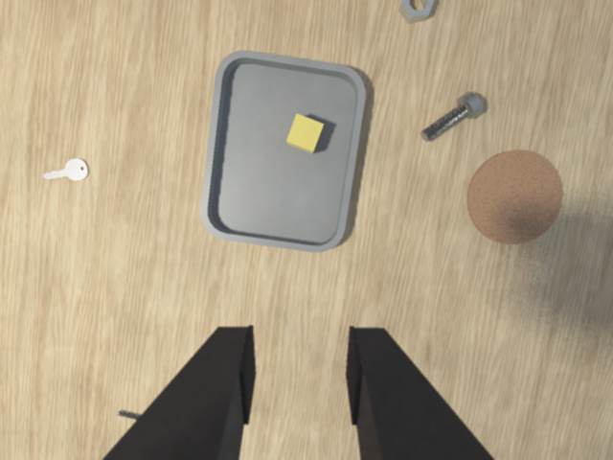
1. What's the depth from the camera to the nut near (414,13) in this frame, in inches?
The camera is 13.1 in from the nut near (414,13).
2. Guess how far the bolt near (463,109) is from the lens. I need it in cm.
It's about 34.0 cm away.
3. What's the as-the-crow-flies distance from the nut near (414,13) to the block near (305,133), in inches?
Around 5.6 in.
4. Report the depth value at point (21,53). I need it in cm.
Somewhere near 34.5 cm.
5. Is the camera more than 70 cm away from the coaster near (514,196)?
no
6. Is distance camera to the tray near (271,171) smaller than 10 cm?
no
